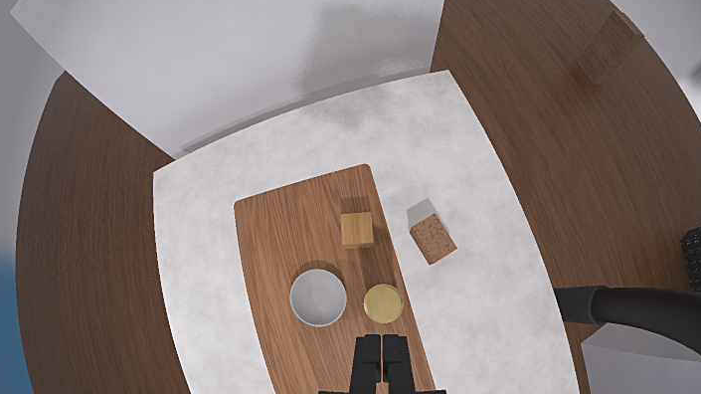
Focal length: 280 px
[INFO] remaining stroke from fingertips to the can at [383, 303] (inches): 7.8
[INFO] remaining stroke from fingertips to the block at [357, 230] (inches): 12.6
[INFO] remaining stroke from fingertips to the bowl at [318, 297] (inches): 12.5
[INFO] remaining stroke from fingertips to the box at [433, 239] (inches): 12.4
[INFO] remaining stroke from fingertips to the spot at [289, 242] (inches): 14.3
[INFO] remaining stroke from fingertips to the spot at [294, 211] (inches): 15.2
